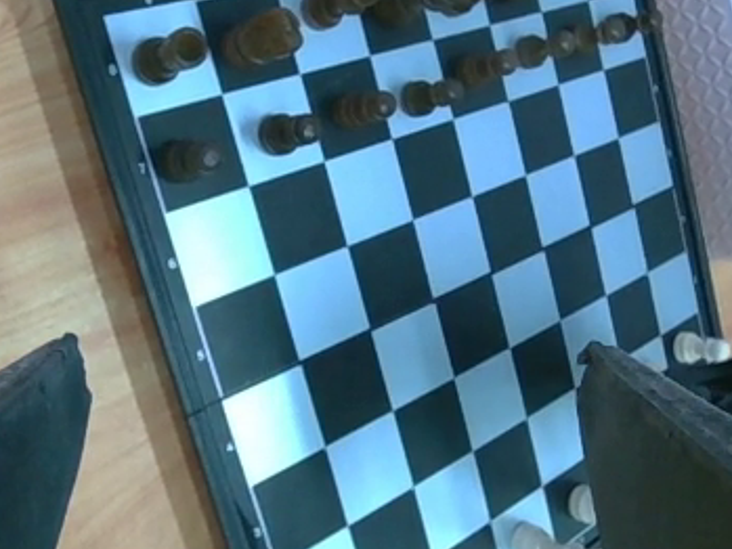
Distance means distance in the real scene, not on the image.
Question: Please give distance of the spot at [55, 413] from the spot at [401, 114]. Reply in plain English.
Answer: It comes to 27.5 centimeters.

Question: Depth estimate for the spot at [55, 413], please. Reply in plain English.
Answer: The spot at [55, 413] sits about 13.0 centimeters away.

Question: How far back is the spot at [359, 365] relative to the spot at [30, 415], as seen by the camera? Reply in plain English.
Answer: by 25.4 centimeters

